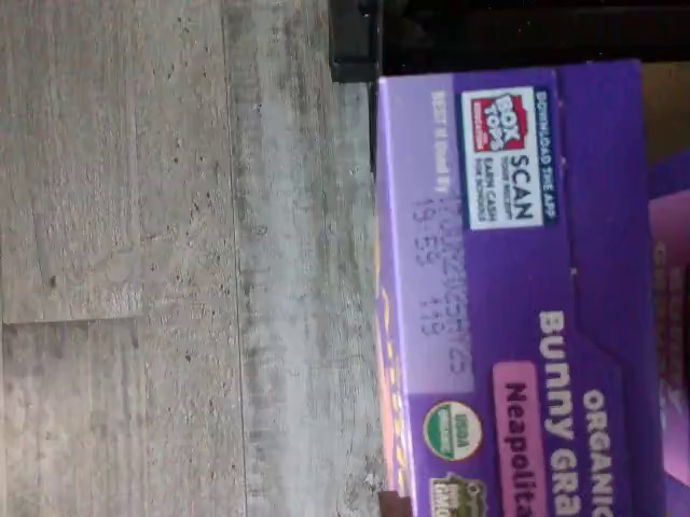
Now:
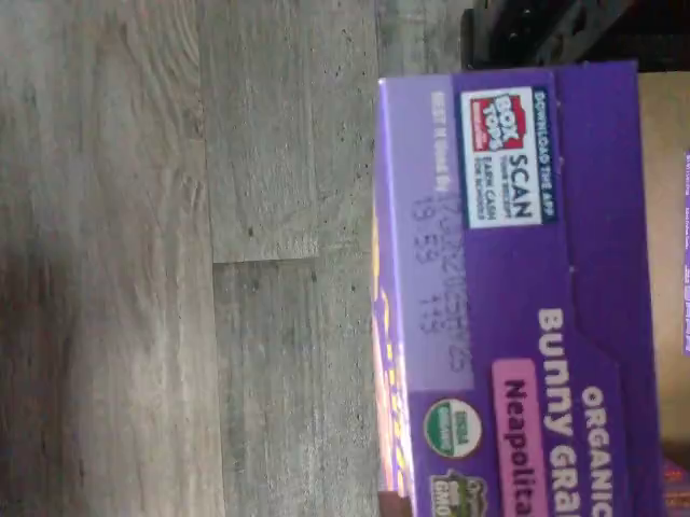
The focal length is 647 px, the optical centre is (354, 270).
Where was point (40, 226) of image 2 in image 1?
out of view
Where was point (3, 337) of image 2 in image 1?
out of view
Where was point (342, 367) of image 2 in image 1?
[170, 465]
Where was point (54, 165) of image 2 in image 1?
out of view
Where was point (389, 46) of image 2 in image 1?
[238, 39]
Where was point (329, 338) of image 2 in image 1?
[154, 425]
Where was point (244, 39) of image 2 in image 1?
[50, 31]
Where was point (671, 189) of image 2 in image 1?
hidden
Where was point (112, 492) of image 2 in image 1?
out of view
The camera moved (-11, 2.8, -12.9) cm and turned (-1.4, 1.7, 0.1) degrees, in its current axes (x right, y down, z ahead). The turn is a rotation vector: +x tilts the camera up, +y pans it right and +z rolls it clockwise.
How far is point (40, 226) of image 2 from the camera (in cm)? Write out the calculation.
Same point in image 1: out of view, so can't triangulate
Depth by eye ≈ 51.7 cm
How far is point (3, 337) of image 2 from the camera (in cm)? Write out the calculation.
Same point in image 1: out of view, so can't triangulate
Depth by eye ≈ 51.5 cm
